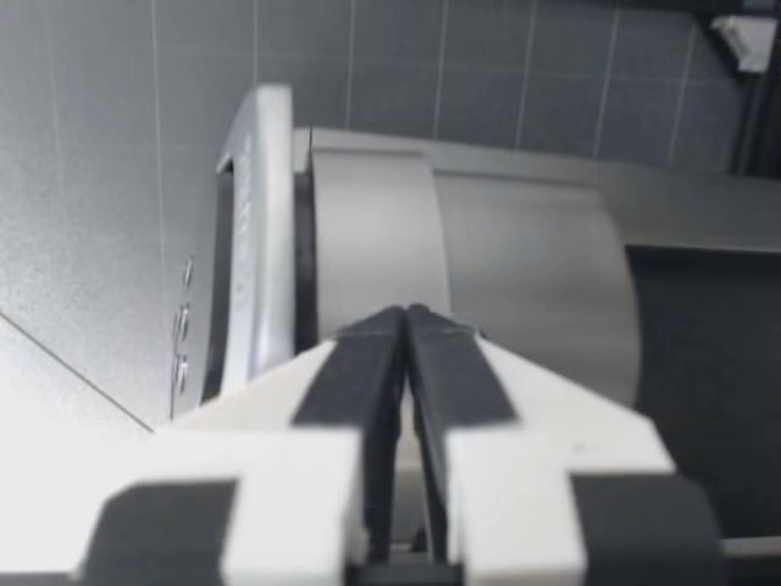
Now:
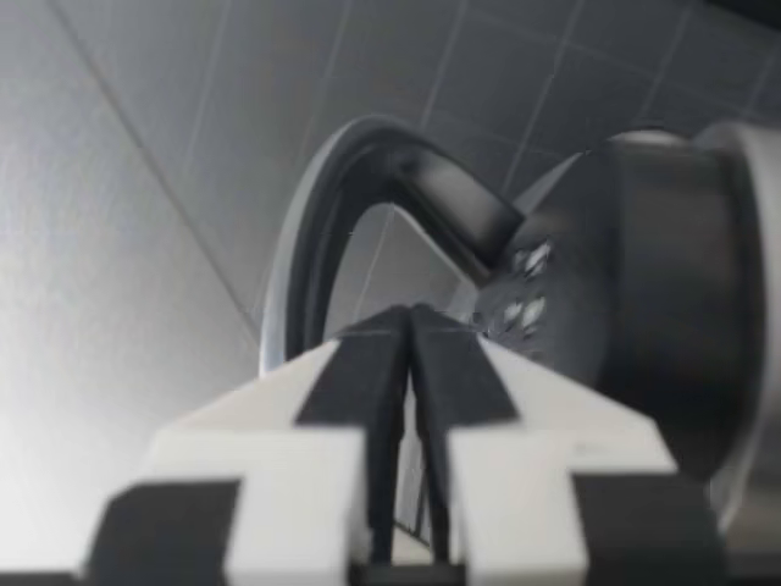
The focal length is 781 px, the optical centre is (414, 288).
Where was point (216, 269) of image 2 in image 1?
[34, 338]
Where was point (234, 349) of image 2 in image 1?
[79, 400]
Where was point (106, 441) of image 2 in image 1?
[3, 508]
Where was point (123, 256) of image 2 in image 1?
out of view
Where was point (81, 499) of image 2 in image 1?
out of view
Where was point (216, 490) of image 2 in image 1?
on the gripper
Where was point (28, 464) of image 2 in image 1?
out of view
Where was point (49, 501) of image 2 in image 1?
out of view
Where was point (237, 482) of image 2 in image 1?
on the gripper
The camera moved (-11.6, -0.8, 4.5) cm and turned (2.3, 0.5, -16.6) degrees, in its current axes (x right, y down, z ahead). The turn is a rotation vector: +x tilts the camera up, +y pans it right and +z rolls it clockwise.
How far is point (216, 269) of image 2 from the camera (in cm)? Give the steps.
Match in image 1: (34, 338)
Lens distortion: small
With the camera's turn undone = (34, 338) rotated by (-2.3, -0.5, 16.6) degrees = (22, 257)
Parallax in x = 22 - 216 = -194 px
Pixels from centre = 22 - 414 = -392 px
Depth = (focal length · move right - pixels from centre · move ahead) / parallax = (781 · (-11.6) - (-392) · 4.5) / (-194) = (-9059.6 - (-1764)) / (-194) = -7295.6 / (-194) = 37.6 cm
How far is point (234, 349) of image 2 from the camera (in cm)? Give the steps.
Match in image 1: (79, 400)
Lens distortion: small
With the camera's turn undone = (79, 400) rotated by (-2.3, -0.5, 16.6) degrees = (47, 330)
Parallax in x = 47 - 234 = -187 px
Pixels from centre = 47 - 414 = -367 px
Depth = (focal length · move right - pixels from centre · move ahead) / parallax = (781 · (-11.6) - (-367) · 4.5) / (-187) = (-9059.6 - (-1651.5)) / (-187) = -7408.1 / (-187) = 39.6 cm
